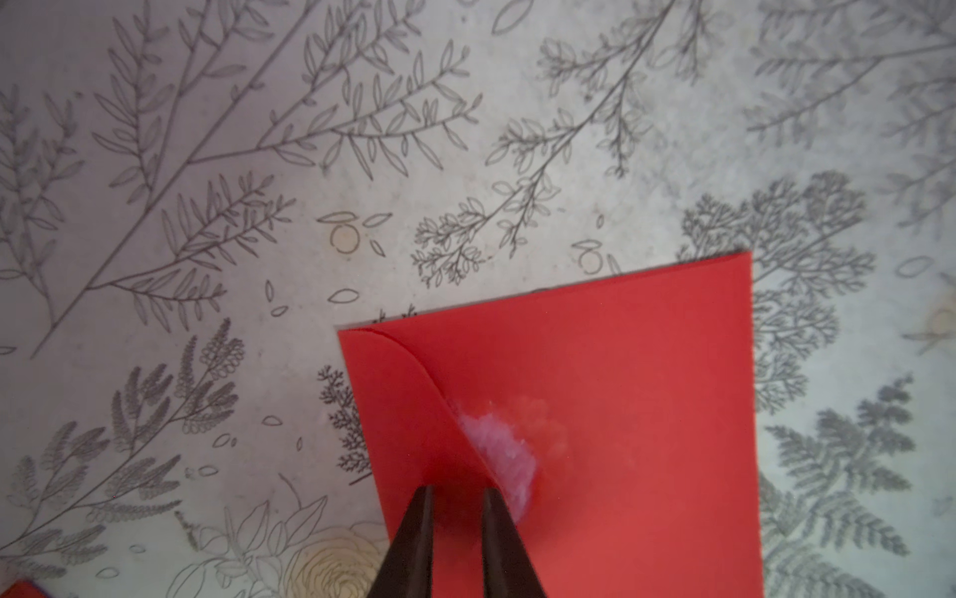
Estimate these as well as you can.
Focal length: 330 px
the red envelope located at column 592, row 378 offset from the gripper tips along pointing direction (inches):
0.5
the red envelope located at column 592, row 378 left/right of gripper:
right
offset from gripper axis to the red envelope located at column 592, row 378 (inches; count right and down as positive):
(1.4, -1.2)
